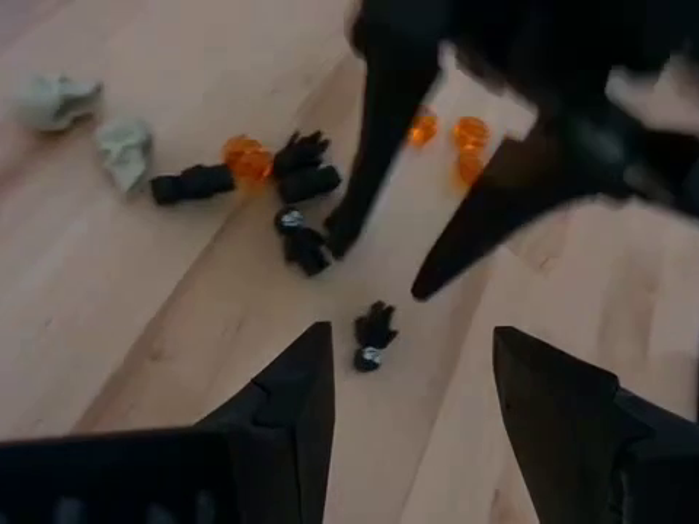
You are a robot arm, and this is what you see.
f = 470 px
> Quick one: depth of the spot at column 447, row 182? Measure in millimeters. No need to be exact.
~287 mm.
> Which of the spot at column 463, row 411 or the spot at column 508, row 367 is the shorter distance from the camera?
The spot at column 508, row 367.
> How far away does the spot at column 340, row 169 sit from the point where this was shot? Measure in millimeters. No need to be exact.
~261 mm.
